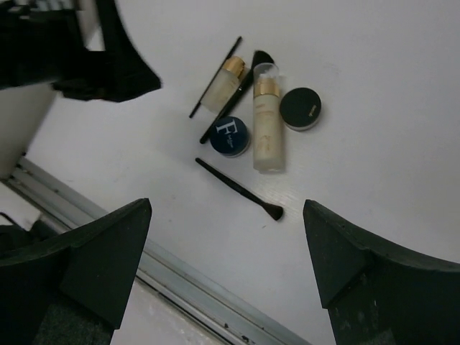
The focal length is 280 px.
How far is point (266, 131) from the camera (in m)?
0.417
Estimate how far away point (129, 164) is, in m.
0.529
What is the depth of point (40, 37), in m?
0.247
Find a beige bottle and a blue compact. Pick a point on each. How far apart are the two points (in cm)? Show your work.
Beige bottle: pixel (226, 83), depth ≈ 47.4 cm
Blue compact: pixel (231, 136), depth ≈ 45.0 cm
Offset across the image ≈ 9.3 cm
Depth offset = 47.4 − 45.0 = 2.4 cm
Distance = √(offset across the image² + depth offset²) = √(9.3² + 2.4²) = 9.6 cm
